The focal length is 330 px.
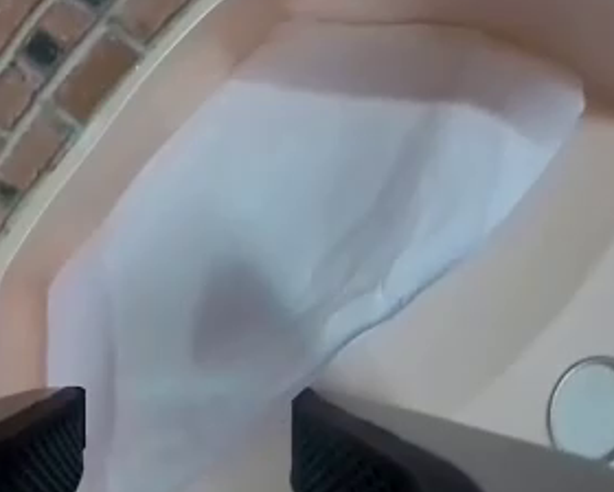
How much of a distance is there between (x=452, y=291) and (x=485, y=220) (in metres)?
0.028

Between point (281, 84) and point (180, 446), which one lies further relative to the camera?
point (281, 84)

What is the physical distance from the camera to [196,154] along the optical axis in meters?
0.214

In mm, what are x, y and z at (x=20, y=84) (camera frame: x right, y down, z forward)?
(-304, -187, 251)

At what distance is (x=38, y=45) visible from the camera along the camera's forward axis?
24.0 centimetres

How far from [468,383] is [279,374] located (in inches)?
2.65

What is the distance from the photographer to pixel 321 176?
165mm

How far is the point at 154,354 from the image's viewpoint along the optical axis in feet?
0.513

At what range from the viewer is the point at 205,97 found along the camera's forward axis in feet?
0.760

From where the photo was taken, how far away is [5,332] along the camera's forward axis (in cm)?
15.5

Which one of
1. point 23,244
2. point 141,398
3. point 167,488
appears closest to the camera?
point 167,488

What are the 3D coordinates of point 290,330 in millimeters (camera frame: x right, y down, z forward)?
(-6, 34, 138)

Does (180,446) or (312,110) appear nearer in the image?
(180,446)

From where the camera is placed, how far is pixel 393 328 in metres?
0.122

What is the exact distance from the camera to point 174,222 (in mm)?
193

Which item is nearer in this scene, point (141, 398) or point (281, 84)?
point (141, 398)

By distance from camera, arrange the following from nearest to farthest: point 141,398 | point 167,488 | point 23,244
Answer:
point 167,488 → point 141,398 → point 23,244

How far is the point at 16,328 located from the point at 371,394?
222mm

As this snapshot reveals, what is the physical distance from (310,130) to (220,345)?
12.1 centimetres

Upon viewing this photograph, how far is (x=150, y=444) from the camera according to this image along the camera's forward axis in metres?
0.133

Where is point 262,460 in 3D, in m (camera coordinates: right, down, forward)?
(-0.012, 0.081, 0.116)

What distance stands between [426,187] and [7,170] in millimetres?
446

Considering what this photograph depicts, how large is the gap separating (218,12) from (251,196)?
4.82 inches
